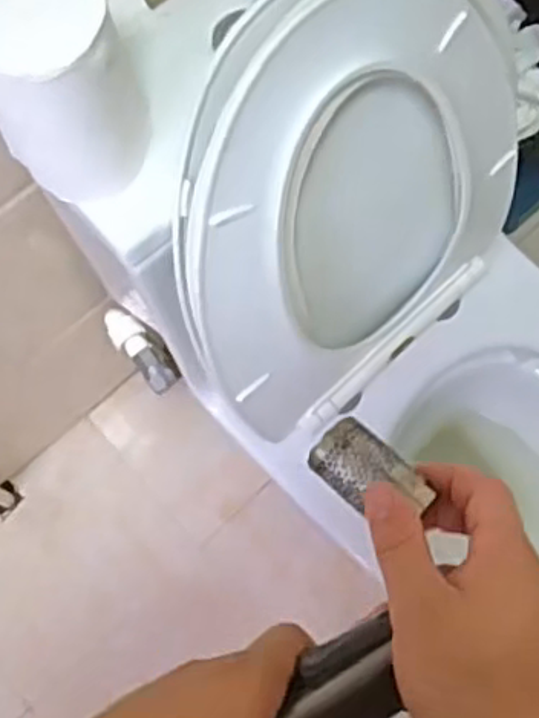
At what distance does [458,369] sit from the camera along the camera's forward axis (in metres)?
1.00

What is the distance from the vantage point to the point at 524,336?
3.214ft

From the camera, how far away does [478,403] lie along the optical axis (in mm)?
1015

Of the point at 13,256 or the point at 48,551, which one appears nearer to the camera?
the point at 13,256

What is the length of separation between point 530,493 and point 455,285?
0.26 metres

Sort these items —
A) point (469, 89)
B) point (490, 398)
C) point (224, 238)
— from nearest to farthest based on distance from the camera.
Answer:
point (224, 238) → point (469, 89) → point (490, 398)

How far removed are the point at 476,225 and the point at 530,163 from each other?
1.414 feet

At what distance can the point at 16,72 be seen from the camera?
523 mm

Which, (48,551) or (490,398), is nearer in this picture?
(490,398)

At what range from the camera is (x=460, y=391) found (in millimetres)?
1012

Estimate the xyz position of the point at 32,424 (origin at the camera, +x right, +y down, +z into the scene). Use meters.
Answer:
(-0.312, 0.085, 1.250)

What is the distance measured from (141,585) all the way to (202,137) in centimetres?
80.0

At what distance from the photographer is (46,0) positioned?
534 millimetres

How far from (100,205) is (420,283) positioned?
34.7 centimetres

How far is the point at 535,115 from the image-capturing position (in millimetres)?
990

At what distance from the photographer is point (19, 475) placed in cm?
134.0

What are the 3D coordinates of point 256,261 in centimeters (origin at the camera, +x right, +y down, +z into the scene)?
(-0.9, -7.2, 66.4)

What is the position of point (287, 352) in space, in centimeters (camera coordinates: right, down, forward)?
(1.6, -0.6, 78.8)

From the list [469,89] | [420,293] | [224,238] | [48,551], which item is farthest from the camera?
[48,551]

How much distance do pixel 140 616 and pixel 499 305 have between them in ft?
2.10

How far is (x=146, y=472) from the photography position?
1.33m

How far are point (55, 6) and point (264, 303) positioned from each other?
26.7 centimetres

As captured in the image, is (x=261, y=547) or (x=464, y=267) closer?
(x=464, y=267)
